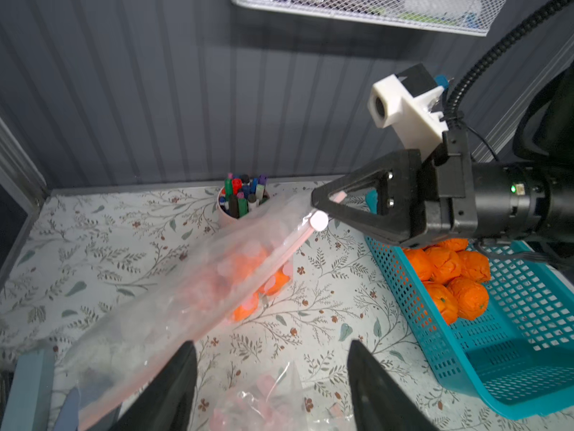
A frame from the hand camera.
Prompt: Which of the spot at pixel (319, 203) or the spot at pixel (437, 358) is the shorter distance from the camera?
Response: the spot at pixel (319, 203)

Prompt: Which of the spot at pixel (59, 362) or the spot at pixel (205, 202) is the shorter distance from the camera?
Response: the spot at pixel (59, 362)

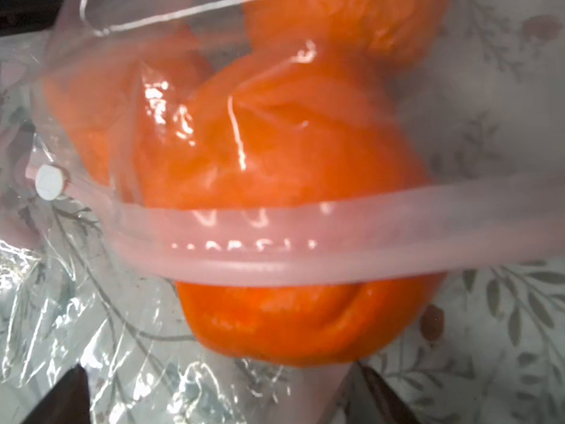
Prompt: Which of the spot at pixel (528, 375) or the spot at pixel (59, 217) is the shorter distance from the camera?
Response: the spot at pixel (528, 375)

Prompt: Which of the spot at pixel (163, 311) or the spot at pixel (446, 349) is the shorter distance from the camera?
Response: the spot at pixel (446, 349)

